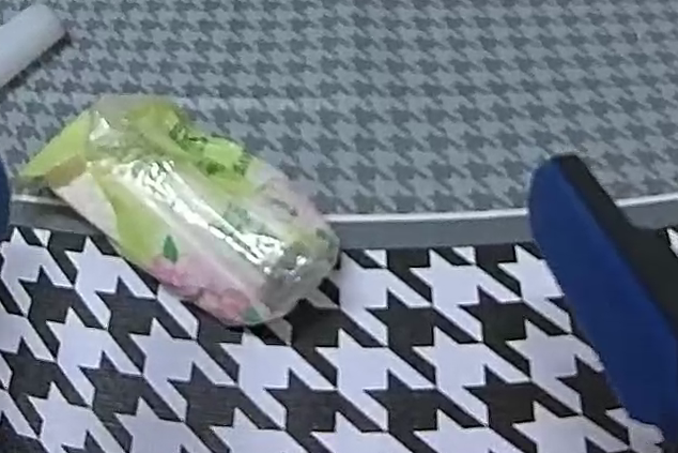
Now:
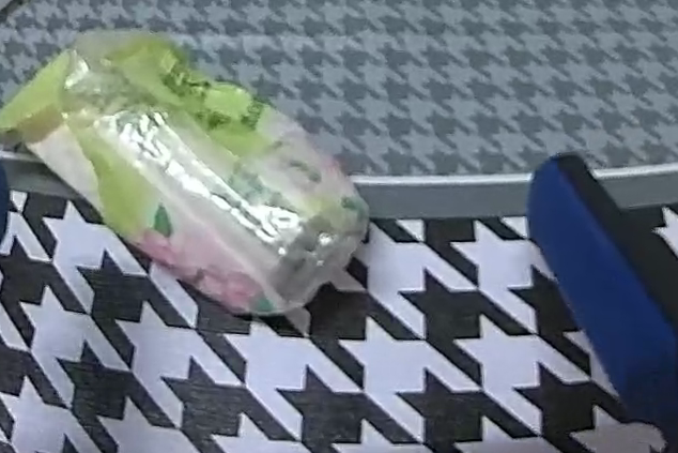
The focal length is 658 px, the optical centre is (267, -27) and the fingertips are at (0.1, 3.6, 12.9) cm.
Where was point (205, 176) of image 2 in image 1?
[204, 211]
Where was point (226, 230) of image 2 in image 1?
[221, 255]
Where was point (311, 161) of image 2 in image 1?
[291, 200]
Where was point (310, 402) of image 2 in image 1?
[292, 398]
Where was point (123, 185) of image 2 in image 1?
[137, 221]
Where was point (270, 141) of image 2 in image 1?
[257, 185]
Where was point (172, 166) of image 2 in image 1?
[178, 204]
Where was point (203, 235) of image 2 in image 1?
[203, 259]
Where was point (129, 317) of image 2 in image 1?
[141, 331]
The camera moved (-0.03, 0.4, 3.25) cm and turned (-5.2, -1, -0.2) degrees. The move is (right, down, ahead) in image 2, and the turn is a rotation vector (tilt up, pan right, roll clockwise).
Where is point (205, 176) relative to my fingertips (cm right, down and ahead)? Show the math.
Match in image 1: (204, 211)
Lens distortion: too large to triangulate
Depth: about 12.4 cm
Right of the camera: about -1.2 cm
Down from the camera: about 4.0 cm
From the fingertips = (right, down, depth) - fingertips = (-1.2, 4.0, 12.4) - (0.1, 3.6, 12.9) = (-1.3, 0.4, -0.5) cm
Is that point where the fingertips would close? yes
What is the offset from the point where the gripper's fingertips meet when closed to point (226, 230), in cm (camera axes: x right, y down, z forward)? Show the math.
Match in image 1: (221, 255)
Lens distortion: too large to triangulate
Depth: about 11.9 cm
Right of the camera: about -0.8 cm
Down from the camera: about 4.9 cm
From the fingertips = (right, down, depth) - fingertips = (-0.8, 4.9, 11.9) - (0.1, 3.6, 12.9) = (-0.9, 1.3, -1.0) cm
Is that point where the fingertips would close? yes
